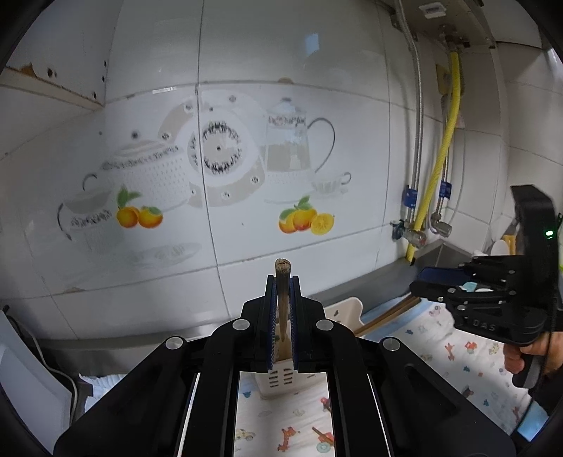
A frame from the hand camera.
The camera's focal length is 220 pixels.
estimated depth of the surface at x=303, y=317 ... 3.3 inches
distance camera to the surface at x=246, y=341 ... 3.0 inches
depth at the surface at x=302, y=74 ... 9.9 inches
